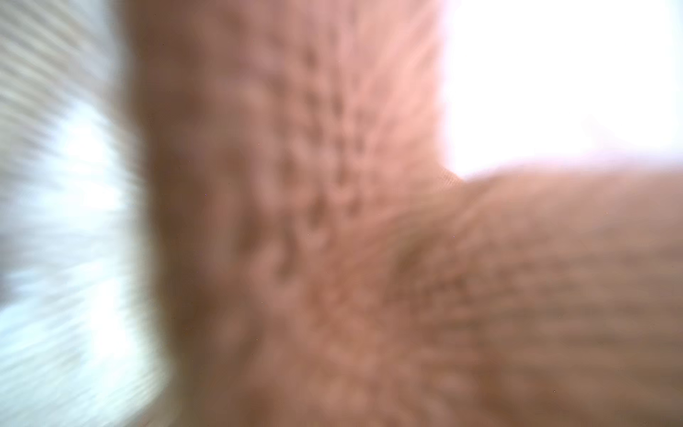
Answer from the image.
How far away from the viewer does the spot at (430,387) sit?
0.083m

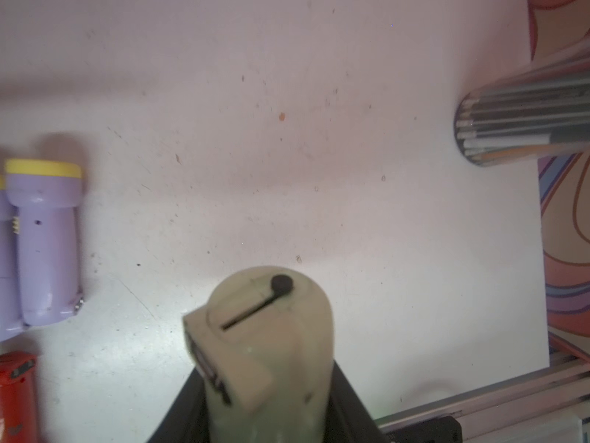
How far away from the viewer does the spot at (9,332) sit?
0.167m

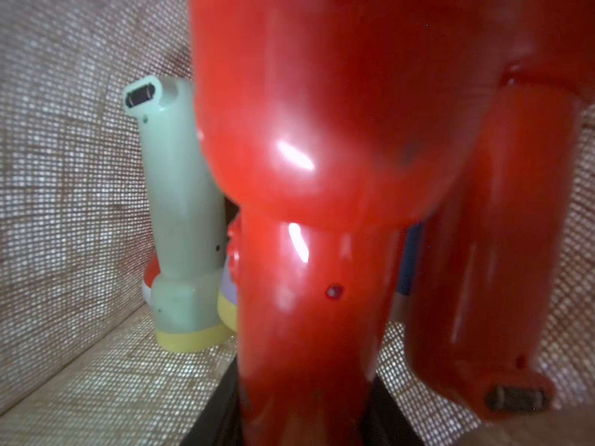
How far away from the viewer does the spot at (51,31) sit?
0.085m

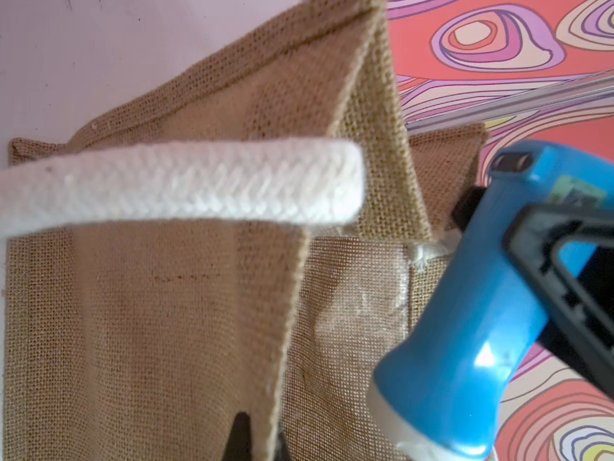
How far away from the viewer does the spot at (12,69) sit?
0.187m

